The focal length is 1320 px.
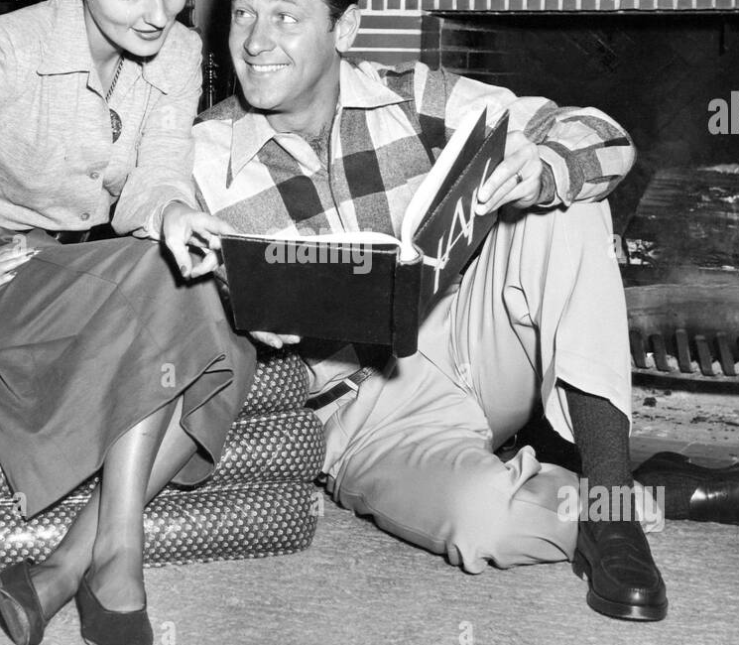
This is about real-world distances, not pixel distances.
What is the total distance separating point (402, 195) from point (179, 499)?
1.77ft

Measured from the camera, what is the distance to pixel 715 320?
2.78 m

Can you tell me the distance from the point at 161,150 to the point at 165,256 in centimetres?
27

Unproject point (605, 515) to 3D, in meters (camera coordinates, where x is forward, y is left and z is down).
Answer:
(1.82, -0.32, 0.26)

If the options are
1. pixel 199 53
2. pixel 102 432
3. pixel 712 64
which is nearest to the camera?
pixel 102 432

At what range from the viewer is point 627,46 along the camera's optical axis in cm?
279

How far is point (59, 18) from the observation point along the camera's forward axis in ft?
6.06

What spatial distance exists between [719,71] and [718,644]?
142 centimetres

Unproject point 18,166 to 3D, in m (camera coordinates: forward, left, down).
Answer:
(1.86, 0.50, -0.22)

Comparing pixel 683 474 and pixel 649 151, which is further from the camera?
pixel 649 151

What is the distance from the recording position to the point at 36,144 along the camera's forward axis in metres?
1.85

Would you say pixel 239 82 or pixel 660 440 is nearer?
pixel 239 82

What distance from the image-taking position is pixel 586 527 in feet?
6.08

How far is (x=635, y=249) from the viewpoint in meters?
2.84

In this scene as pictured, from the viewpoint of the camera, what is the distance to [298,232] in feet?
4.92

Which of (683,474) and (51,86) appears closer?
(51,86)

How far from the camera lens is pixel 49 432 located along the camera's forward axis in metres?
1.70

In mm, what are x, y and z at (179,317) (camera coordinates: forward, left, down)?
(1677, 242, -7)

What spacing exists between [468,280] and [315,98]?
36cm

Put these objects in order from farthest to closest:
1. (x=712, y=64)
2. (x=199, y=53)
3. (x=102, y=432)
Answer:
1. (x=712, y=64)
2. (x=199, y=53)
3. (x=102, y=432)

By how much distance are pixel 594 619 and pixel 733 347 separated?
1148 millimetres

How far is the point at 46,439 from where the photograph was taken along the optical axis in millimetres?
1706

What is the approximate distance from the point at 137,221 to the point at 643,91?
1.34 metres
